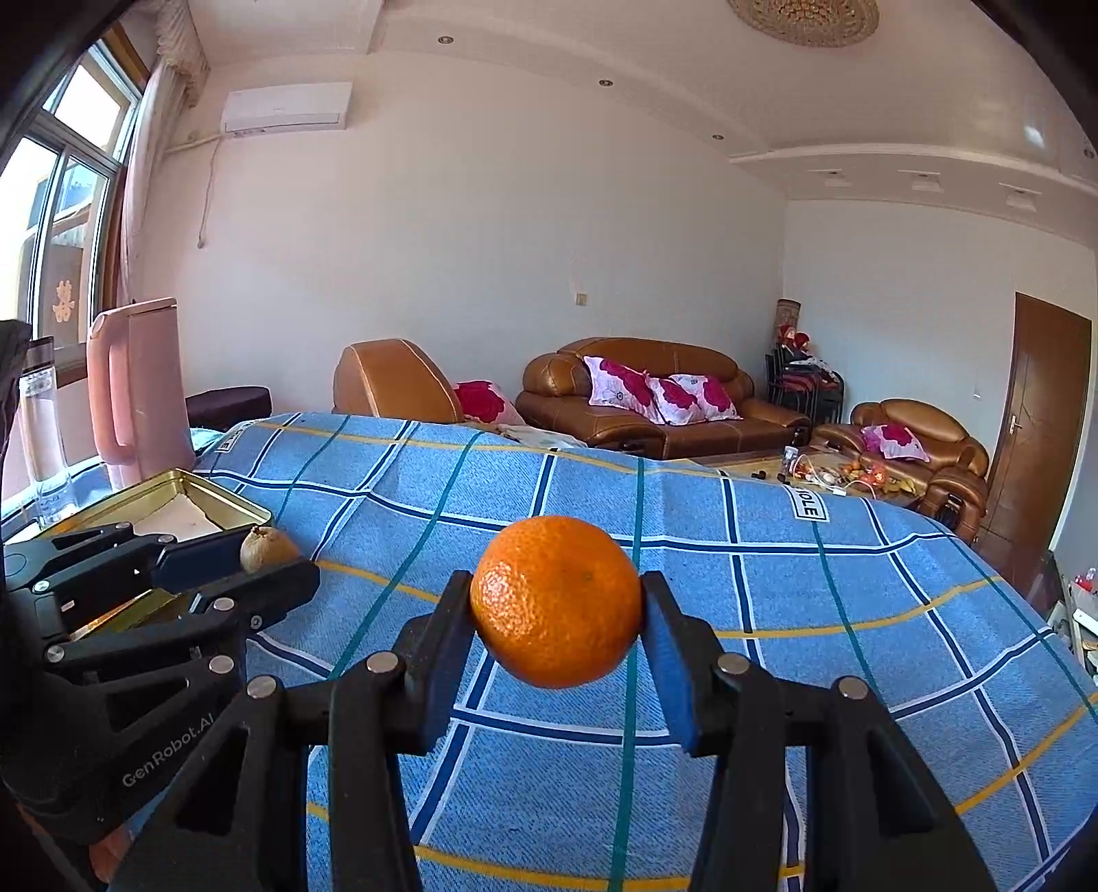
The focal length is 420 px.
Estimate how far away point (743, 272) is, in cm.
341.3
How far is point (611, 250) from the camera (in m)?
2.757
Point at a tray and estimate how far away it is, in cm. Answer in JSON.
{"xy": [230, 512], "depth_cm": 26.5}
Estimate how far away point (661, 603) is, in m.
0.097
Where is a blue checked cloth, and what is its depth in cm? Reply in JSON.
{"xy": [539, 788], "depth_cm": 14.3}
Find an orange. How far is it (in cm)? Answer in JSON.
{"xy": [554, 595], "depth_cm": 9.5}
